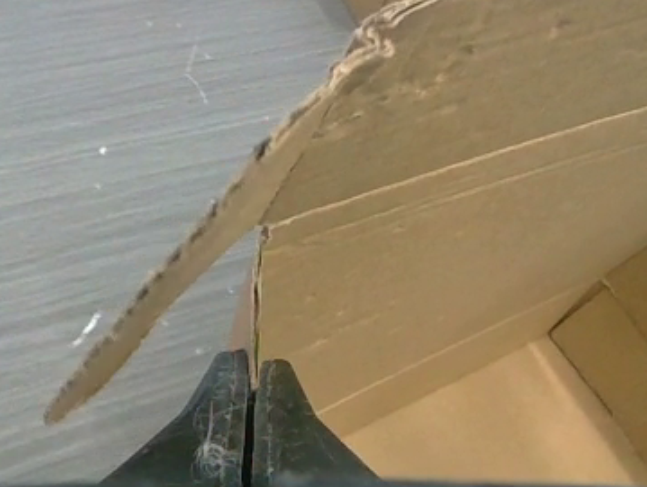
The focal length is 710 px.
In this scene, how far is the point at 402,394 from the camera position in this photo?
1.180ft

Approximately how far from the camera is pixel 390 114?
134 mm

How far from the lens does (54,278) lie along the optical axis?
38.0cm

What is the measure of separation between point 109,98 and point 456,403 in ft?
0.946

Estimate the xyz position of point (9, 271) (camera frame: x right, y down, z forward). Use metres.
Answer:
(-0.173, 0.015, 0.376)

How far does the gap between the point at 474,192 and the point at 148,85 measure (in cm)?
33.7

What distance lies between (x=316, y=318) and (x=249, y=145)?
273mm

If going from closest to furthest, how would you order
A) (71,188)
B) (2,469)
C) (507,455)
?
(2,469), (507,455), (71,188)

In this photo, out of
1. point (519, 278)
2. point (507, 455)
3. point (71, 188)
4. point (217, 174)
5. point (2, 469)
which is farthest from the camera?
point (217, 174)

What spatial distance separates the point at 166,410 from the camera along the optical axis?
35.6 centimetres

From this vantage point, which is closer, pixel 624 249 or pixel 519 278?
pixel 519 278

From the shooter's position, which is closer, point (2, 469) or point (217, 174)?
point (2, 469)

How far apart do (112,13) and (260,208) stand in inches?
16.51

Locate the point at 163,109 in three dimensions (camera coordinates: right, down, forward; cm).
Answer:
(-10.6, -8.8, 46.3)

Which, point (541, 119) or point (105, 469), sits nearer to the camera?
point (541, 119)

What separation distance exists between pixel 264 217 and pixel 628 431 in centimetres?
33.3

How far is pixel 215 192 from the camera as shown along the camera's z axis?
17.25 inches

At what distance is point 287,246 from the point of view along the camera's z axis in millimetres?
158

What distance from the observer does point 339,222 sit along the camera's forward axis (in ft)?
0.534

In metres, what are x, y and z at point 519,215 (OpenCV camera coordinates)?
(0.058, -0.008, 0.218)

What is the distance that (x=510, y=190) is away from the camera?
0.197 meters

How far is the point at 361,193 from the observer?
0.156 m

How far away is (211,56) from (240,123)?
2.46 inches
